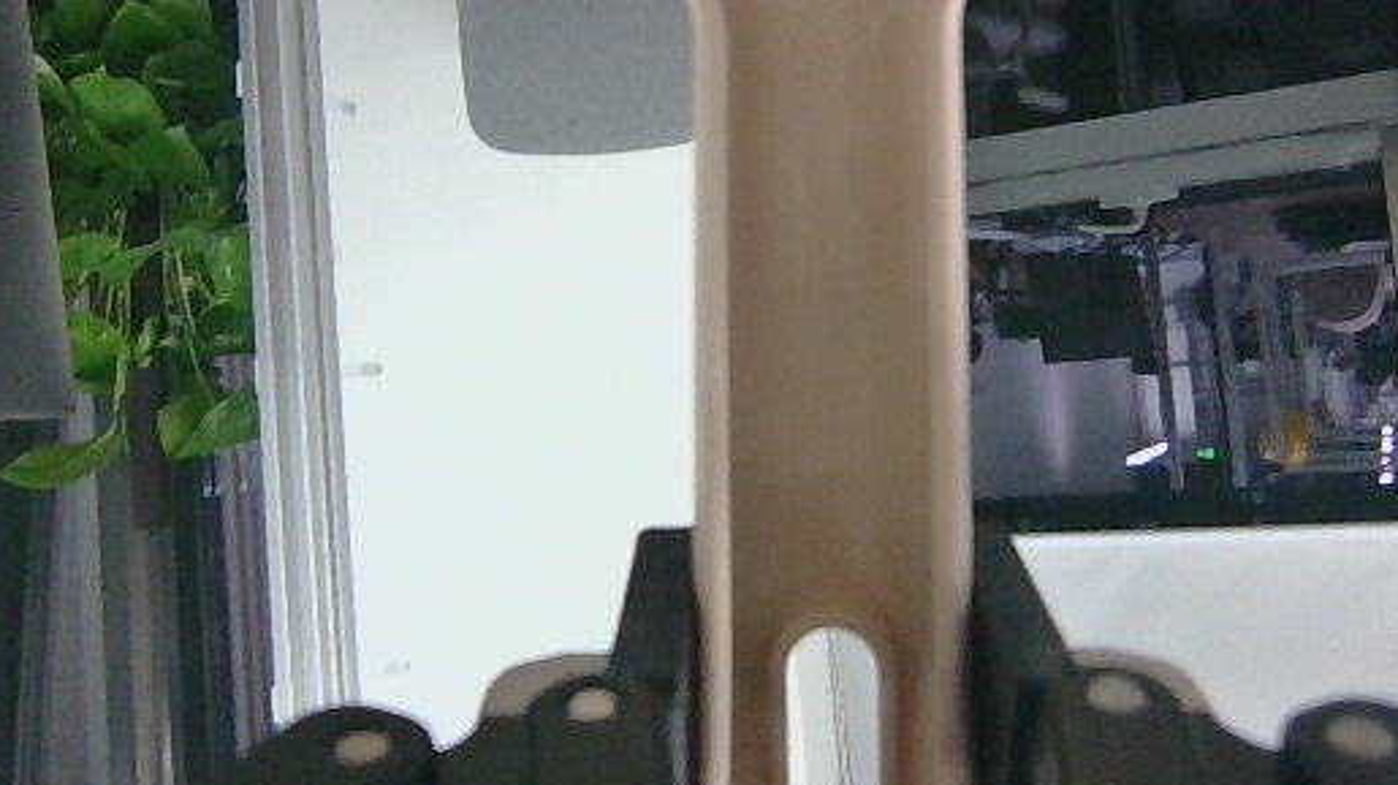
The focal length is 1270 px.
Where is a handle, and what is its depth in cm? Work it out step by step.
Pixel: (832, 270)
Opposite edges: (699, 435), (967, 435)
Apparent span = 967 - 699 = 268 px
True span ≈ 2.8 cm
Distance from the camera = focal length · true span / apparent span = 1270 · 2.8 / 268 = 13.3 cm
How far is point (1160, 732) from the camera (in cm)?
10.0
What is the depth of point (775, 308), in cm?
13.5
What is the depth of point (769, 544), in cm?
13.2
